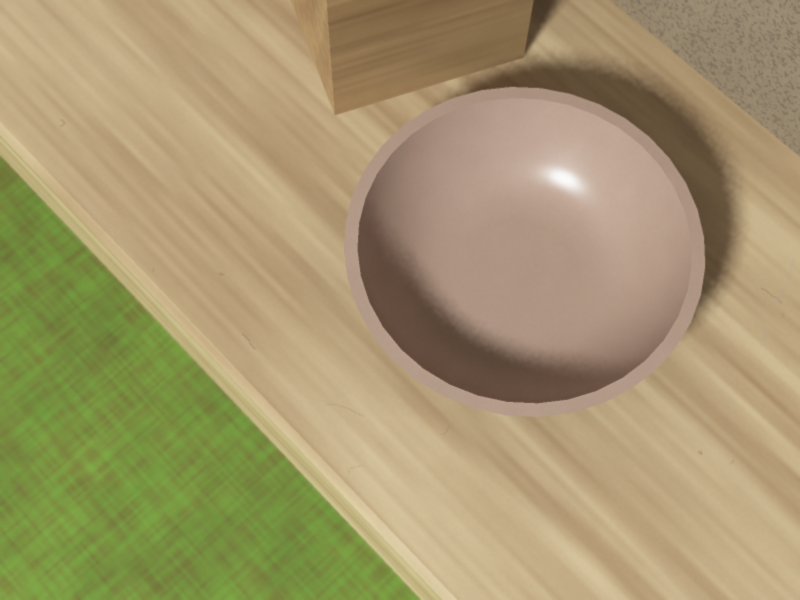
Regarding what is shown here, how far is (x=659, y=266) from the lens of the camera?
31.3 cm

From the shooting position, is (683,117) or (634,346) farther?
(683,117)

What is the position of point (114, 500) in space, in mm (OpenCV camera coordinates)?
(-204, 143, 970)

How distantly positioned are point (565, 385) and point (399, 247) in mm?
51

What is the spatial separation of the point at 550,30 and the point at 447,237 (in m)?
0.067

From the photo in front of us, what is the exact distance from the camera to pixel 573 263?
0.323 meters

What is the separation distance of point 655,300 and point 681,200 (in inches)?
0.92

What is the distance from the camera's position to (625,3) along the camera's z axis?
0.352 metres

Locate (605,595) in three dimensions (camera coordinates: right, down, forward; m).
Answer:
(0.045, 0.065, 0.298)

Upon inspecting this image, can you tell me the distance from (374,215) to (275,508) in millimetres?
683

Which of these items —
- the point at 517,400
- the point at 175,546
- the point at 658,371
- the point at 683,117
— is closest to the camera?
the point at 517,400

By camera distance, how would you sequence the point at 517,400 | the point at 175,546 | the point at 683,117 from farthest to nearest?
1. the point at 175,546
2. the point at 683,117
3. the point at 517,400

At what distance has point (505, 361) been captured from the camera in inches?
12.33

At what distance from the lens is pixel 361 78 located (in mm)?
331

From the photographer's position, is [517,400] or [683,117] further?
[683,117]

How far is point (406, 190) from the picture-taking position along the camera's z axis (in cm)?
32.0

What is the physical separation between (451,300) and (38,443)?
2.388 feet

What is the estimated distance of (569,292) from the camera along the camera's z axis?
0.320m

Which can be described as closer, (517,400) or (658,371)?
(517,400)

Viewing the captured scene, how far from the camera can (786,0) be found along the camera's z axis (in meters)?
0.302

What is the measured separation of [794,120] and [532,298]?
0.258 ft

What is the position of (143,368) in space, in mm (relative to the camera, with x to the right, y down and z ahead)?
(-190, 51, 1007)

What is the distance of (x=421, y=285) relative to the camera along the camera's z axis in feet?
1.049
